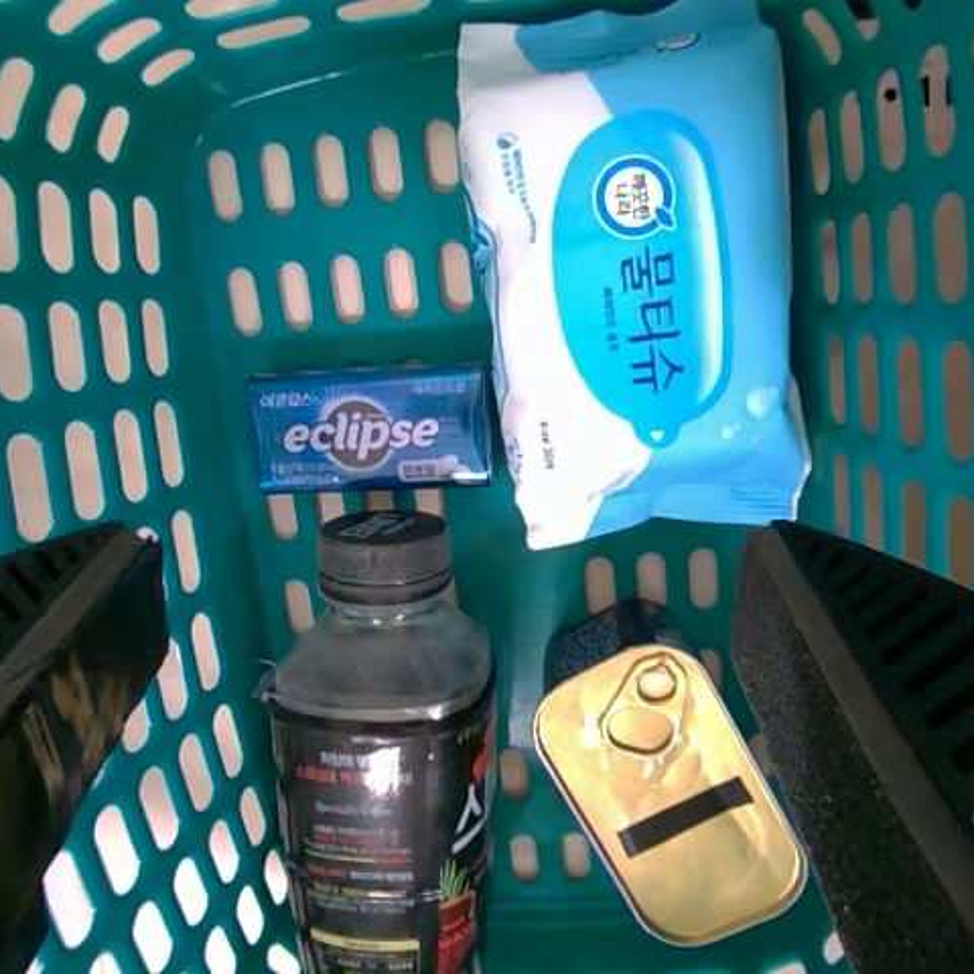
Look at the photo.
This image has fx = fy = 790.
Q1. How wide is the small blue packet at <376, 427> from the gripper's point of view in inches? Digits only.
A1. 1.5

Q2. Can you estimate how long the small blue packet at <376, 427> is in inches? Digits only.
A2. 2.9

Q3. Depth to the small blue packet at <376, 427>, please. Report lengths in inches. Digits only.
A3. 9.7

